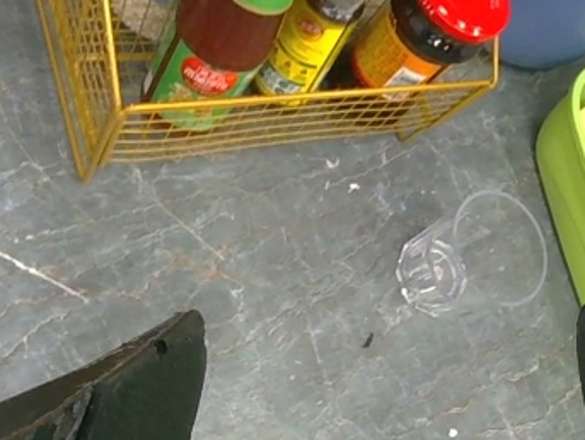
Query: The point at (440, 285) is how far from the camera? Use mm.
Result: It's roughly 517 mm from the lens.
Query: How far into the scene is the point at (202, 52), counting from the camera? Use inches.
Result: It's about 14.0 in away.
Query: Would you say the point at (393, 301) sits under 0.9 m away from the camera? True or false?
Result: true
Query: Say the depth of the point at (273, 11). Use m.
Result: About 0.330 m from the camera.
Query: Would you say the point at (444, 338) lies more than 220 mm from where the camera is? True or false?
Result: true
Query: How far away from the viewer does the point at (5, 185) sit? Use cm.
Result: It's roughly 42.6 cm from the lens.
